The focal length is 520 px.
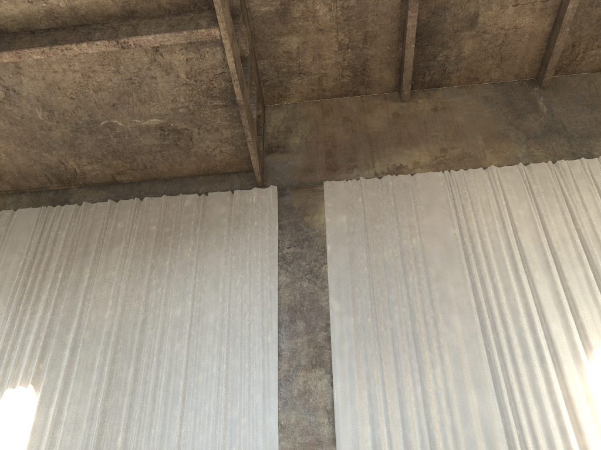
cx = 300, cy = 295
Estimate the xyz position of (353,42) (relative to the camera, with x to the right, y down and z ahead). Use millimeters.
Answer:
(1162, -5525, 11283)

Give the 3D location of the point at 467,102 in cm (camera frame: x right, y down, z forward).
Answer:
(387, -445, 1194)

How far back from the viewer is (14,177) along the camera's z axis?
37.5ft

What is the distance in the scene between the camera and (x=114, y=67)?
9.25m

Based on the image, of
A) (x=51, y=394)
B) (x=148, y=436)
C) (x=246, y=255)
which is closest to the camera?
(x=148, y=436)

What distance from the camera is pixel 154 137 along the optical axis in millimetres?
10593

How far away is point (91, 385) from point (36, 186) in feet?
17.9

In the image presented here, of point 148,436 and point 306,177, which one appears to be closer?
point 148,436

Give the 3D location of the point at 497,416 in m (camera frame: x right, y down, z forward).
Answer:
(3.01, 1.87, 7.90)

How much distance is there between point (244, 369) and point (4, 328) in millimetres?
4754

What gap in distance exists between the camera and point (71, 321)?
9.63 metres

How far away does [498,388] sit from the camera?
8138 millimetres

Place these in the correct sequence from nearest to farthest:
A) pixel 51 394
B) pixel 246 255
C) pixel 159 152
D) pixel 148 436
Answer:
pixel 148 436 → pixel 51 394 → pixel 246 255 → pixel 159 152

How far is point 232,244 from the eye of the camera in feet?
33.4

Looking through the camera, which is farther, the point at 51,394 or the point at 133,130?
the point at 133,130

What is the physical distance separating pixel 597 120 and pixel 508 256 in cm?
446

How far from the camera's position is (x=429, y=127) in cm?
1164

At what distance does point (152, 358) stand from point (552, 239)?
297 inches

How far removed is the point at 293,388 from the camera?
864 cm

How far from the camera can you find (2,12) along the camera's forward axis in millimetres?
8359

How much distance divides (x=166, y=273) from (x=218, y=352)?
6.79 ft

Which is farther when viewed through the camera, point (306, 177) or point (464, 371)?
point (306, 177)

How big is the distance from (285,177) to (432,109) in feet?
12.7
